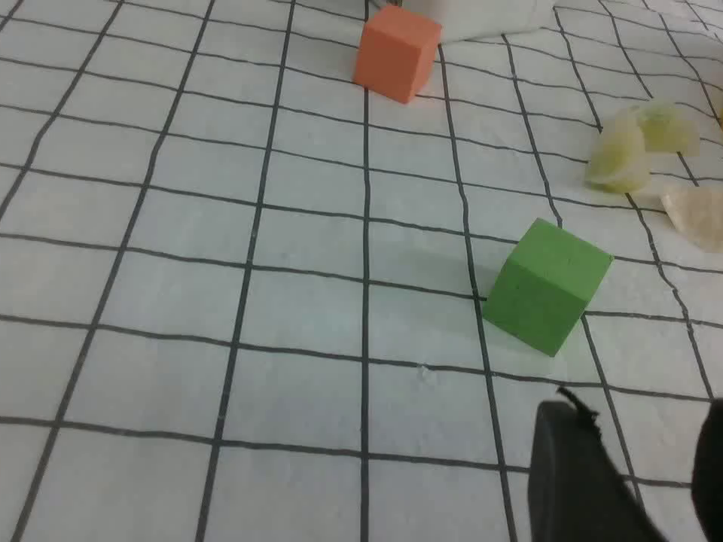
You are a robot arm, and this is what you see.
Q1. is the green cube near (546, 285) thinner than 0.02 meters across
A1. no

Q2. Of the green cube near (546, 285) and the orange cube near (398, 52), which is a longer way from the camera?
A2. The orange cube is the farther one.

